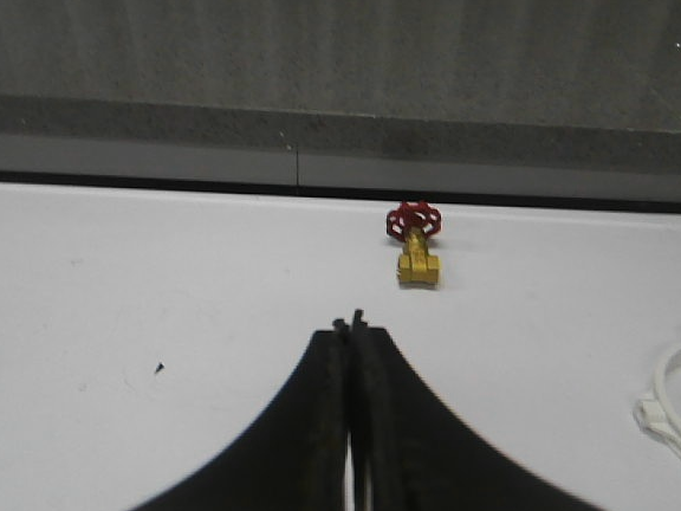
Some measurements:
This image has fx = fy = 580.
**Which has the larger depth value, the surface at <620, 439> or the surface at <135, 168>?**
Checking the surface at <620, 439> against the surface at <135, 168>, the farther from the camera turns out to be the surface at <135, 168>.

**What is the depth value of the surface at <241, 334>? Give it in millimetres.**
In this image, the depth of the surface at <241, 334> is roughly 456 mm.

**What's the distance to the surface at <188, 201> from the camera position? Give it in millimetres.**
Along the camera's viewing axis, the surface at <188, 201> is 594 mm out.

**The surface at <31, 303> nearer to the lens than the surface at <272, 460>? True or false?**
false

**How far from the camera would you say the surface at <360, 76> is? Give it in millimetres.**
The distance from the camera to the surface at <360, 76> is 530 mm.

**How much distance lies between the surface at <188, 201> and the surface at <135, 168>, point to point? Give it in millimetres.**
The estimated distance from the surface at <135, 168> to the surface at <188, 201> is 67 mm.

